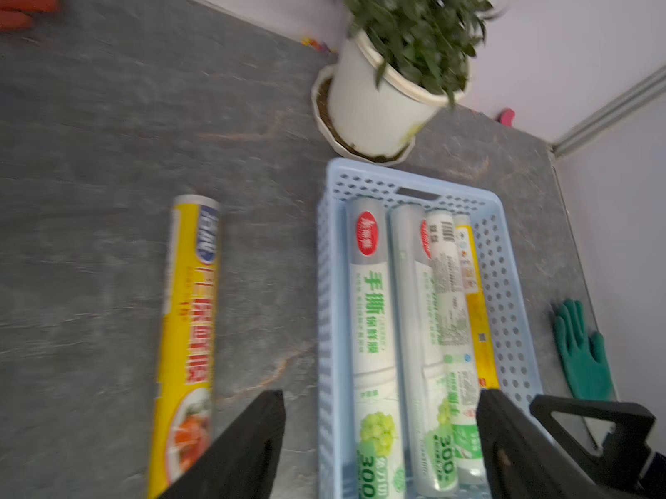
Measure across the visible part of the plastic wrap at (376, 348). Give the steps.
True span ≈ 4.6 cm
Opposite edges: (352, 350), (394, 347)
Span in the image = √((394 − 352)² + (350 − 347)²) = 42 px
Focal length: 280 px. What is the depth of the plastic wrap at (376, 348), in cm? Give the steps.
Distance = focal length × true span ÷ span in the image = 280 × 4.6 ÷ 42 = 30.7 cm
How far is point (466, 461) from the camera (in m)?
0.300
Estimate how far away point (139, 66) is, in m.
0.320
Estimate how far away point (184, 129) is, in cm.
32.0
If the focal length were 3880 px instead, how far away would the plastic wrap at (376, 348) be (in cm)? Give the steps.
Distance = focal length × true span ÷ span in the image = 3880 × 4.6 ÷ 42 = 425.0 cm
